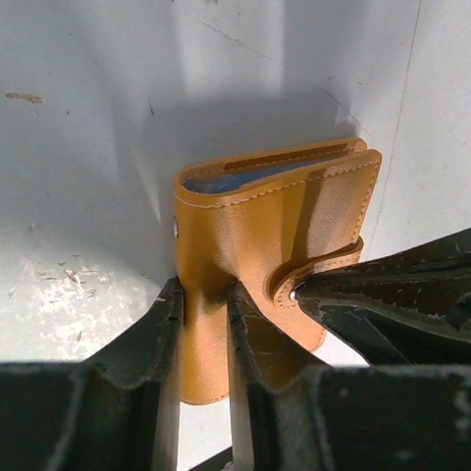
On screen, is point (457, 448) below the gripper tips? yes
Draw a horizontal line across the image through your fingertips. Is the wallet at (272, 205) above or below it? above
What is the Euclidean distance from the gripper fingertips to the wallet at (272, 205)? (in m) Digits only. 0.040
